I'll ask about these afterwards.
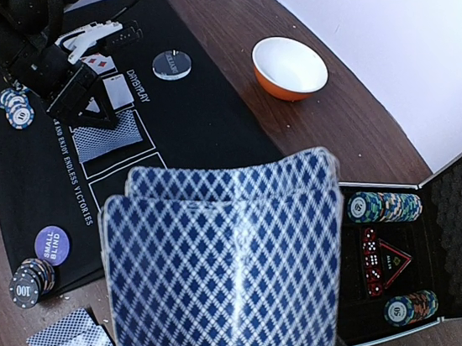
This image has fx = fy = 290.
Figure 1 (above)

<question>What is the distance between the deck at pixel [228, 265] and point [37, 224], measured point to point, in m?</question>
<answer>About 0.319 m</answer>
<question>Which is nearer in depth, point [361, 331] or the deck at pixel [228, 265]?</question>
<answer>The deck at pixel [228, 265]</answer>
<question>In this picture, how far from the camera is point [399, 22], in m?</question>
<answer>About 0.377 m</answer>
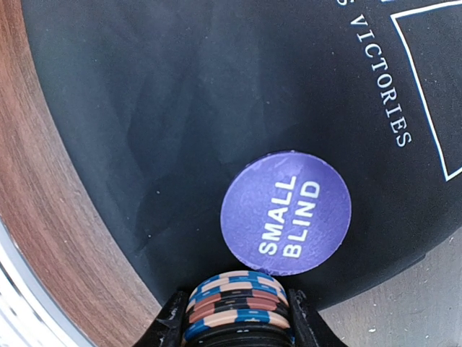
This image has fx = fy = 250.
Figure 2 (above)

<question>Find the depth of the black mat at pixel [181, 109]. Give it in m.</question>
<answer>About 0.074 m</answer>
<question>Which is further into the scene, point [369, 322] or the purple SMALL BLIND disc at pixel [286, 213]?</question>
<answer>Point [369, 322]</answer>
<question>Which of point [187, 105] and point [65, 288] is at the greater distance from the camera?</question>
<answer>Point [65, 288]</answer>
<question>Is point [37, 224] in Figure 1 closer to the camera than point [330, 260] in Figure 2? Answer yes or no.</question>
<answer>No</answer>
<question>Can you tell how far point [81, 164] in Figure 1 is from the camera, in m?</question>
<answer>About 0.322 m</answer>
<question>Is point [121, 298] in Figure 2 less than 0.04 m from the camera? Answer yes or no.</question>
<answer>No</answer>
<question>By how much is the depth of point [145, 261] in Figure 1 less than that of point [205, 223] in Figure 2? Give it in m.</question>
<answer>0.027 m</answer>
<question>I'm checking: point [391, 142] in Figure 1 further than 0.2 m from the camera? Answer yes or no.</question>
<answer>Yes</answer>
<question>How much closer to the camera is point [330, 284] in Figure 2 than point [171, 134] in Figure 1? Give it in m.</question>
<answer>0.271 m</answer>
